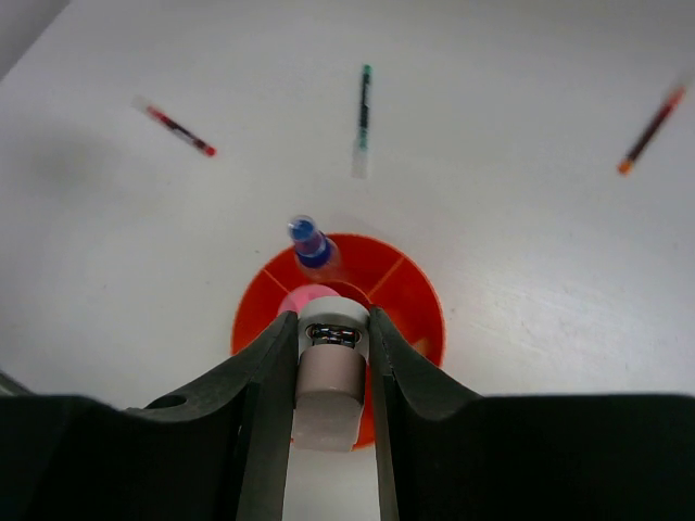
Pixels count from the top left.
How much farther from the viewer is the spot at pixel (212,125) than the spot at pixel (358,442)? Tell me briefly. Around 8.5 inches, I think.
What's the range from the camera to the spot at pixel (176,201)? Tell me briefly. Around 18.1 inches.
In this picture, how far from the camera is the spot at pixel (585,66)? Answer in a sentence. I'd say 17.8 inches.
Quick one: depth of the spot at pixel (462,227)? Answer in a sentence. It's roughly 16.0 inches from the lens.
